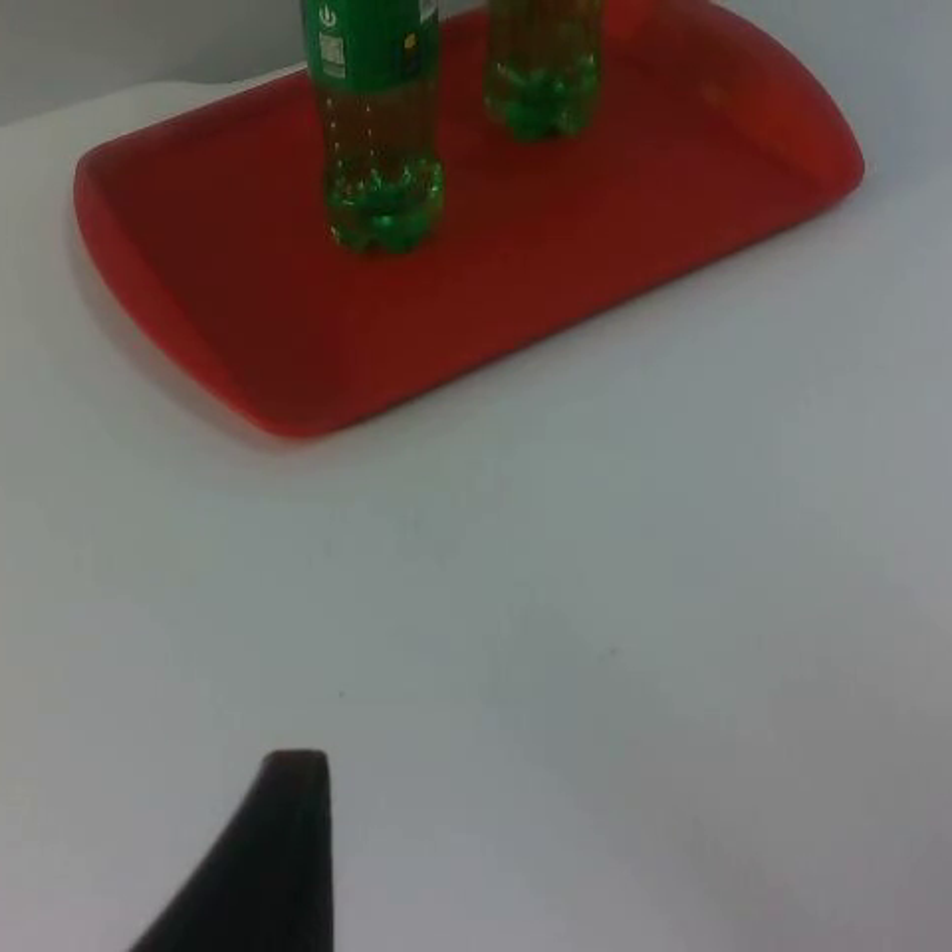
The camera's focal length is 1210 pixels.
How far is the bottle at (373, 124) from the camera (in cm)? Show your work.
Actual size ≈ 5.1 cm
Edges: (325, 126), (434, 123)
Size in pixels = √((434 − 325)² + (126 − 123)²) = 109 px
Depth = focal length × actual size / size in pixels = 1210 × 5.1 / 109 = 56.6 cm
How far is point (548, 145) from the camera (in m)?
0.668
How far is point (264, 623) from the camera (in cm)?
48.0
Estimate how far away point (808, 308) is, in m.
0.579
